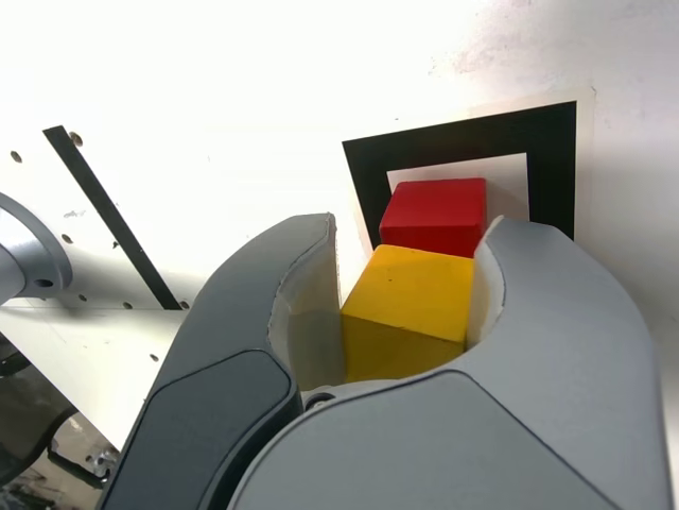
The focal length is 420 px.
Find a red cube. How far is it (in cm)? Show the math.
Location: (435, 215)
Edge pixels: (383, 217), (486, 217)
Size in pixels = 486 - 383 = 103 px
Actual size ≈ 4.1 cm
Depth = focal length · actual size / size in pixels = 420 · 4.1 / 103 = 16.7 cm
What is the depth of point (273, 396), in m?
0.067
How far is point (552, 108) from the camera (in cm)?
15.9
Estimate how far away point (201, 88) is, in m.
0.203
